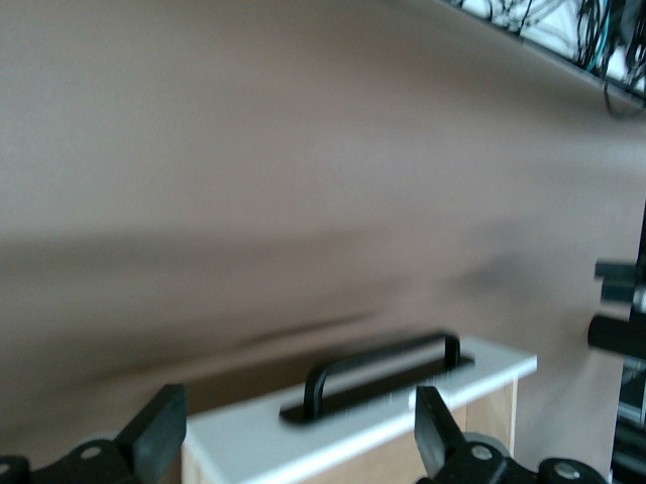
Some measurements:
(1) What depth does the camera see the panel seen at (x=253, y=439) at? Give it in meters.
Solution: roughly 0.257 meters
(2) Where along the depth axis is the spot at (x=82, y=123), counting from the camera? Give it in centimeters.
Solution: roughly 29.3 centimeters
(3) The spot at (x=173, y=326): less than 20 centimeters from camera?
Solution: no
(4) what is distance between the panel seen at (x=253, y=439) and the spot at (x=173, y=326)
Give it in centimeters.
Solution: roughly 14.4 centimeters
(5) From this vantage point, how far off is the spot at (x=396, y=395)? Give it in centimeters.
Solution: roughly 31.2 centimeters
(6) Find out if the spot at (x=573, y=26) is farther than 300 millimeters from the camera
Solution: yes
